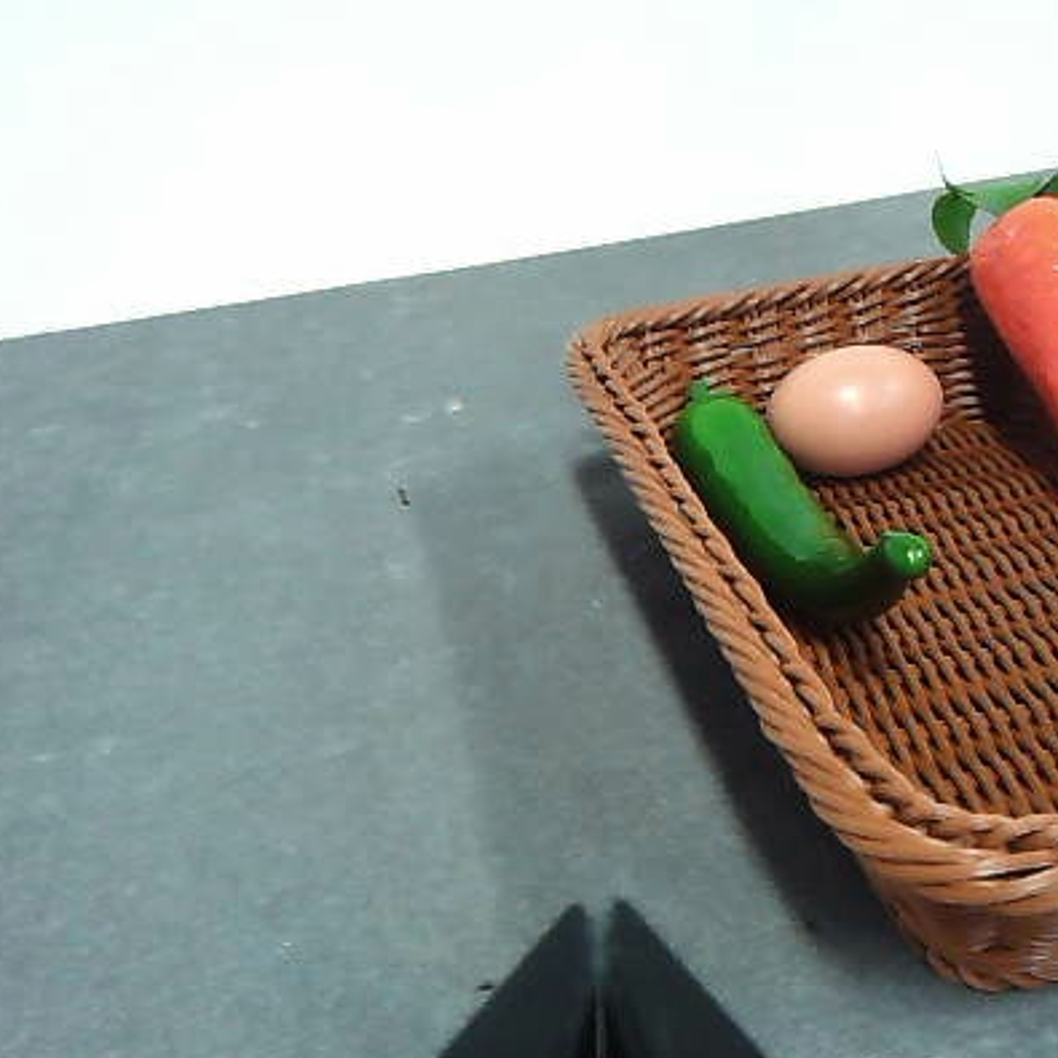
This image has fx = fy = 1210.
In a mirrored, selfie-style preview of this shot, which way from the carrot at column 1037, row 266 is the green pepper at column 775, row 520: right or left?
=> right
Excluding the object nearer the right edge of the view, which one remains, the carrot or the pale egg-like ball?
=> the pale egg-like ball
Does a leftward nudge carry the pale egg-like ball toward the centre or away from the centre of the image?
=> toward the centre
